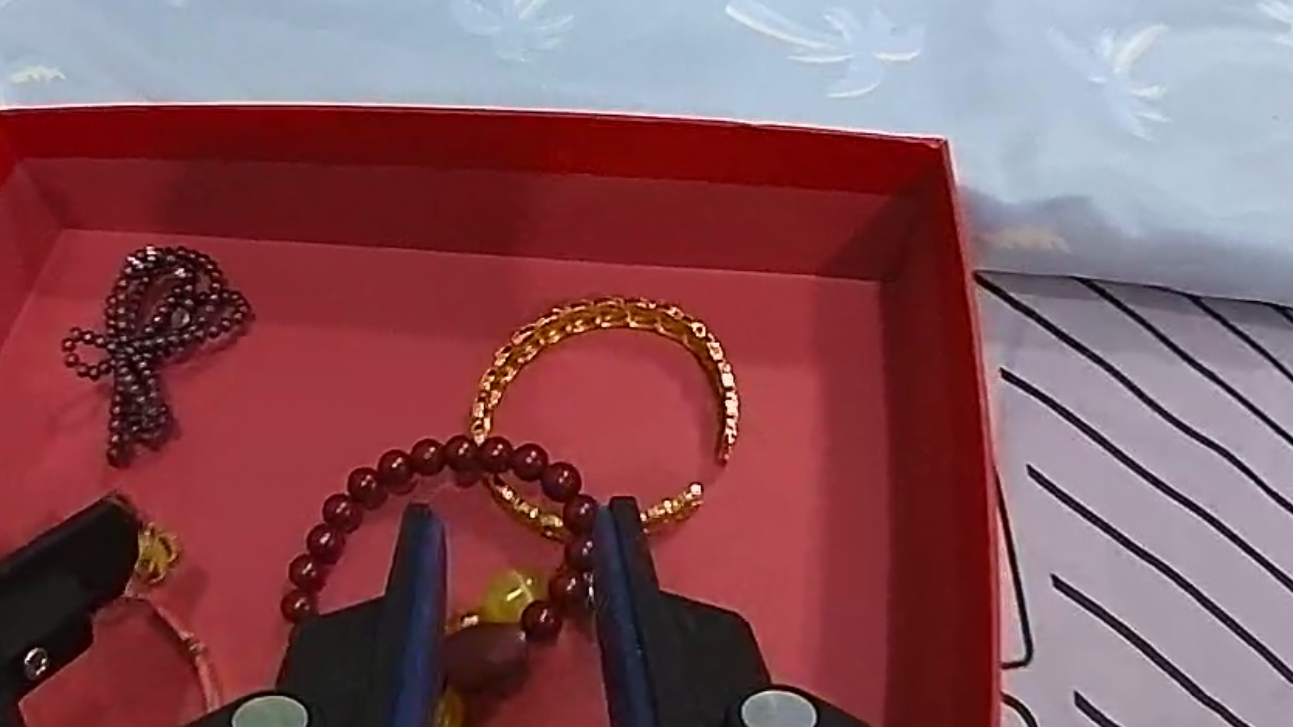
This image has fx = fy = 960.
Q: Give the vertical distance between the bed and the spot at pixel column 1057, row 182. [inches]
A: 1.2 inches
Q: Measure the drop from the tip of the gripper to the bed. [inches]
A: 2.3 inches
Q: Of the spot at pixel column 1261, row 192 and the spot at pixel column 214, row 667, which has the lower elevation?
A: The spot at pixel column 214, row 667
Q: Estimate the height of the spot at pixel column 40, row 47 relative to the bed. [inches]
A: 1.5 inches
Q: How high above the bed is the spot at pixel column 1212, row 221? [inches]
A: 1.1 inches
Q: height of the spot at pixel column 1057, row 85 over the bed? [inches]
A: 1.3 inches
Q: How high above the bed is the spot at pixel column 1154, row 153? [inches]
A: 1.2 inches
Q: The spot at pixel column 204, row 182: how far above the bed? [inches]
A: 0.9 inches
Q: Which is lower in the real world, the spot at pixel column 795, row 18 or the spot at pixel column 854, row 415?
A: The spot at pixel column 854, row 415
